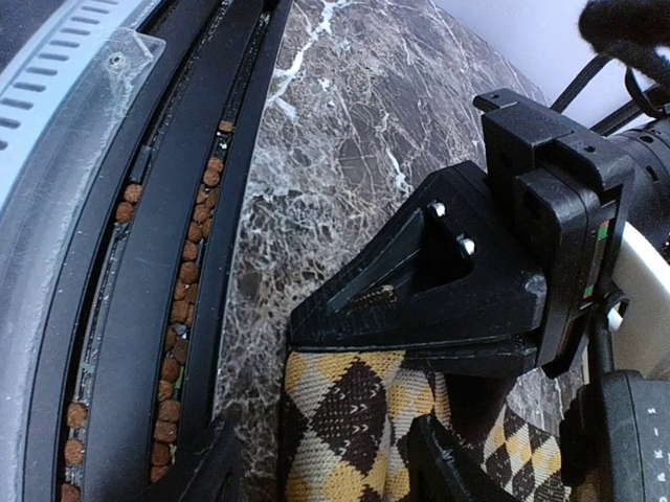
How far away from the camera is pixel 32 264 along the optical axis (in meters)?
0.09

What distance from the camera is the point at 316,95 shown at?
192mm

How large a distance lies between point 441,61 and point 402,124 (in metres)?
0.15

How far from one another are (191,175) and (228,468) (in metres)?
0.11

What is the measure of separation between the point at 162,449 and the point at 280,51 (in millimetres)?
211

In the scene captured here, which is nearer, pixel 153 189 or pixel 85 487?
pixel 85 487

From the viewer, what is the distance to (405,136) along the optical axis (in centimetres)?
21.9

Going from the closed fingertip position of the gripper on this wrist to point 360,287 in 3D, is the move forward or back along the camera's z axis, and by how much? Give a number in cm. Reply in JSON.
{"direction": "forward", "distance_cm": 2.9}

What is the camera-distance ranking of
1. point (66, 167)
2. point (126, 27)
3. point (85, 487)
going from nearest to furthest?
point (85, 487) < point (66, 167) < point (126, 27)

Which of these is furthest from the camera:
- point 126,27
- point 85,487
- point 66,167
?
point 126,27

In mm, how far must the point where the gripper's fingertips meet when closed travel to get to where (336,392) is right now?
13

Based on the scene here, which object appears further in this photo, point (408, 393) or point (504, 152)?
point (408, 393)

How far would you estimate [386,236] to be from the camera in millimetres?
122

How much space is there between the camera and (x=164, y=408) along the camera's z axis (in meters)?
0.10

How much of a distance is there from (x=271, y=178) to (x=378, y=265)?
2.53 inches

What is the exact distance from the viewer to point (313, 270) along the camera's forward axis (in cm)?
14.6

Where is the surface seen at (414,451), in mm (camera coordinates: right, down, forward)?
(21, 46, 72)

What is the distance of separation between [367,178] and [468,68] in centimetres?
27.4

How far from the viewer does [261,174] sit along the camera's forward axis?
152 millimetres

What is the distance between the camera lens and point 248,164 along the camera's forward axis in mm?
151

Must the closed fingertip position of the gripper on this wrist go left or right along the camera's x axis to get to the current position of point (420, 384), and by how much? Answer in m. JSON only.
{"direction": "right", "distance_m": 0.036}

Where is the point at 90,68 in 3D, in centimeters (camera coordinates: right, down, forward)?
(-10.5, -8.2, 12.3)

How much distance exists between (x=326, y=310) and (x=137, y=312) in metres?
0.06

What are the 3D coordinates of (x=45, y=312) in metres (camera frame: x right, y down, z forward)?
(-0.088, 0.019, 0.089)

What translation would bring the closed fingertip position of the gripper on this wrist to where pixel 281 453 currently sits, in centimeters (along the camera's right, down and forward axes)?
(-1.4, 1.2, 0.8)

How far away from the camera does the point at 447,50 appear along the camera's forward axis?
34.0cm

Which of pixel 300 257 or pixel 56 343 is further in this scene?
pixel 300 257
